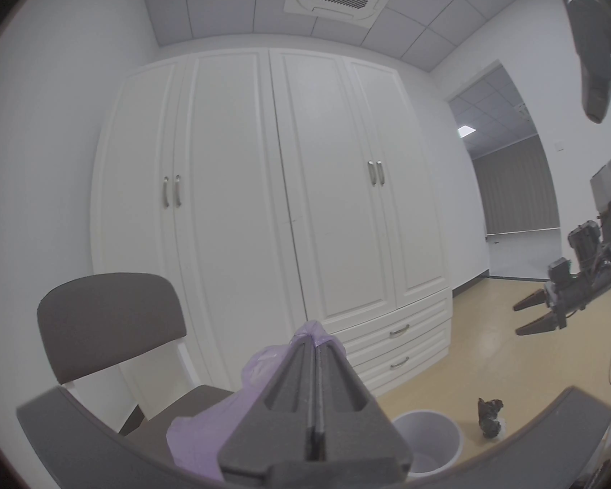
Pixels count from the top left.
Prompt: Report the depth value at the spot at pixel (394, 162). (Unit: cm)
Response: 77.0 cm.

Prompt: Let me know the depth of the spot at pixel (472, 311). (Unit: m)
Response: 1.185 m.

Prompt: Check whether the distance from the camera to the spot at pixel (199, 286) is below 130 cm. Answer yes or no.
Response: Yes.

